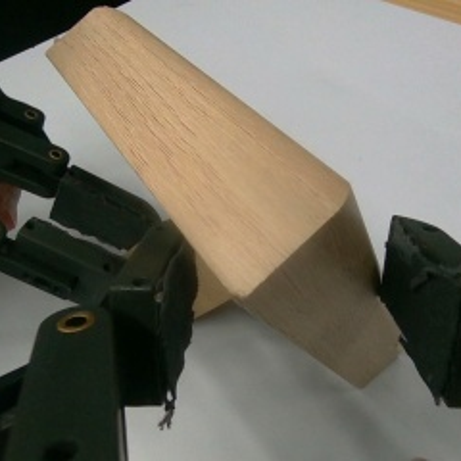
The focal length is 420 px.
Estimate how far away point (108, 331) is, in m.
0.064
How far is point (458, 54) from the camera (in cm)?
29.5
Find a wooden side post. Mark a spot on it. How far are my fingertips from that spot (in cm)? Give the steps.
Where the fingertips would meet: at (282, 254), depth ≈ 11.2 cm
Wooden side post: at (260, 204), depth ≈ 7.6 cm
Forward = object depth − fingertip depth = 7.6 − 11.2 = -3.6 cm
Right of the fingertips ≈ -0.7 cm
Down from the fingertips ≈ -1.1 cm
Distance = √(forward² + right² + down²) = √((-3.6)² + (-0.7)² + (-1.1)²) = 3.8 cm
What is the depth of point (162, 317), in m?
0.071
